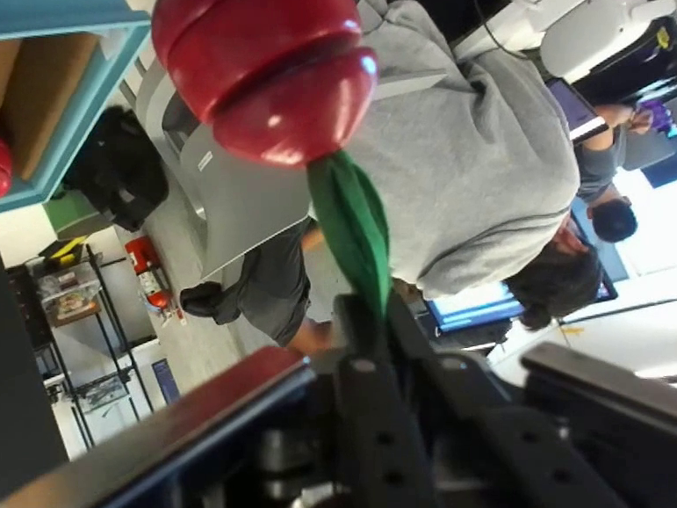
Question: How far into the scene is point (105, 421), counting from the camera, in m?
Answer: 4.18 m

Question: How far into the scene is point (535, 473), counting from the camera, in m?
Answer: 0.09 m

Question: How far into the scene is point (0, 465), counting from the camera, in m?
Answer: 0.47 m

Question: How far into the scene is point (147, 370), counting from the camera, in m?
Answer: 4.30 m

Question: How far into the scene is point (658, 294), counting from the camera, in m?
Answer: 5.98 m

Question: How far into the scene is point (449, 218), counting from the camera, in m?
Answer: 1.16 m

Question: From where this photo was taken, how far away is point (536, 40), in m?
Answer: 1.23 m

